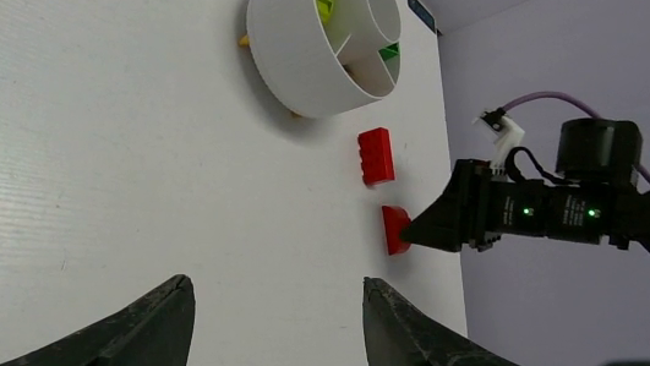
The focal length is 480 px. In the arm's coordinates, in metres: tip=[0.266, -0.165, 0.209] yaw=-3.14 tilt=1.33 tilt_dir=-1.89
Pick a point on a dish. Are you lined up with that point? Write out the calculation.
Dish: pixel (299, 52)
Spot straight below the gripper: (10, 324)
Error right in the picture ≈ 0.158 m
Error up in the picture ≈ 0.235 m
Picture right, in the arm's axes = (cos(yaw), sin(yaw)) = (cos(-3.14), sin(-3.14)) = (-1.000, -0.002)
Picture up, in the arm's axes = (-sin(yaw), cos(yaw)) = (0.002, -1.000)
Move = error right × picture right + error up × picture up = 0.158 × (-1.000, -0.002) + 0.235 × (0.002, -1.000) = (-0.158, -0.235) m
Target = tip + move = (0.266, -0.165) + (-0.158, -0.235) = (0.108, -0.400) m
Distance to move = √((-0.158)² + (-0.235)²) = 0.283 m
Lined up (within 0.02 m)? 0.283 ≥ 0.02, so no
